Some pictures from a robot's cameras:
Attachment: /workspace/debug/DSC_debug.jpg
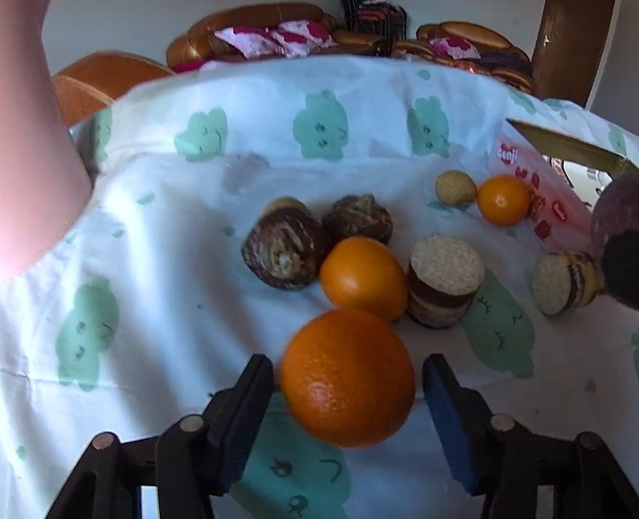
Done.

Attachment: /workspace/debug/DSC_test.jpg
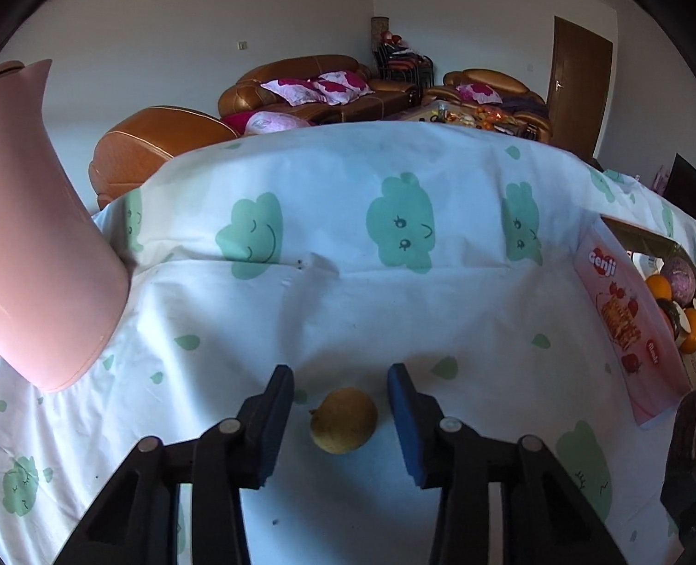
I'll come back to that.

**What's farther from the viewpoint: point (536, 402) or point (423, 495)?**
point (536, 402)

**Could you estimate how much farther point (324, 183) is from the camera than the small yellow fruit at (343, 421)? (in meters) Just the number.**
0.078

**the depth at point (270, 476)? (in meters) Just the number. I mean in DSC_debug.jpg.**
0.093

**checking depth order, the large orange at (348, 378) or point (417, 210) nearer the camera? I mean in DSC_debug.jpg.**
large orange at (348, 378)

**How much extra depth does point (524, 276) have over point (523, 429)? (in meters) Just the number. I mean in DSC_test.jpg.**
0.060

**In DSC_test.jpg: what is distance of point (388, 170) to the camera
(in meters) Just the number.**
0.169

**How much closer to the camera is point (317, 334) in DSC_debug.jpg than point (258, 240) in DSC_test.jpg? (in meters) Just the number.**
0.075

